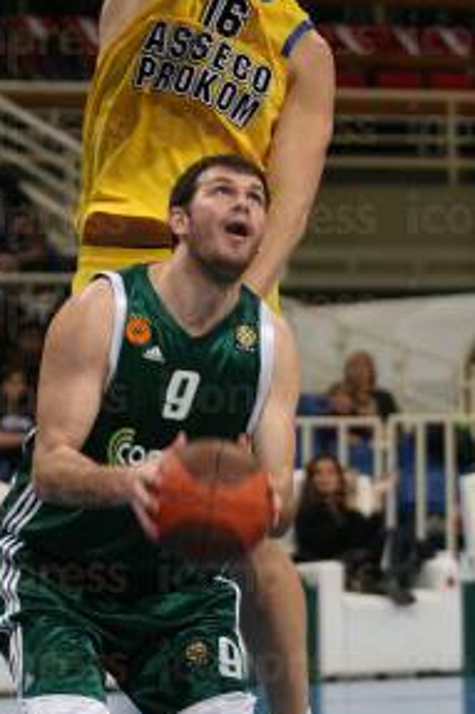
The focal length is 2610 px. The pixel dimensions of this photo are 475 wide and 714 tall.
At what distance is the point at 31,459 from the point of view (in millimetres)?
6214

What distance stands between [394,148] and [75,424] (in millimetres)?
18773

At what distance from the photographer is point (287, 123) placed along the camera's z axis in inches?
265

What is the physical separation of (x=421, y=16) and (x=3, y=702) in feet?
39.4

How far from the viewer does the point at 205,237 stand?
5.82m

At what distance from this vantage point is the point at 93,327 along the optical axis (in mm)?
5930

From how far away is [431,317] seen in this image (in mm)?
18864

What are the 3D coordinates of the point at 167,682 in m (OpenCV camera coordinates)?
(-0.16, 0.76, 6.05)

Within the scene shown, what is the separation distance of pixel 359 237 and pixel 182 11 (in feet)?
52.0

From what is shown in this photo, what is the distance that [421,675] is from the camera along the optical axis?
16.1 meters

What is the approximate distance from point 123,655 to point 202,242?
1024 millimetres

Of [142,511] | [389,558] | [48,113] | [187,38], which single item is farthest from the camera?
[48,113]

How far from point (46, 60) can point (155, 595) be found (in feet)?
54.6

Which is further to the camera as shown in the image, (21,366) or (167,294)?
(21,366)

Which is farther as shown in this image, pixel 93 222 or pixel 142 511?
pixel 93 222

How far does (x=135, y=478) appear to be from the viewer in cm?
537

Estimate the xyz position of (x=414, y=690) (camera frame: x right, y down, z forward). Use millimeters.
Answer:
(1030, 1945, 15264)

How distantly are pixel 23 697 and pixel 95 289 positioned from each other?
956mm

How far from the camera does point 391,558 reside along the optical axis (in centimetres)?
1600

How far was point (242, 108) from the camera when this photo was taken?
6.66 m

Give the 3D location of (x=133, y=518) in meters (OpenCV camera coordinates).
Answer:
(-0.24, 0.37, 6.05)

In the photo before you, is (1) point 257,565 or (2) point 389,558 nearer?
(1) point 257,565

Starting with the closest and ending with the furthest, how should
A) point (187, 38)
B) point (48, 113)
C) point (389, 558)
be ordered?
point (187, 38) < point (389, 558) < point (48, 113)
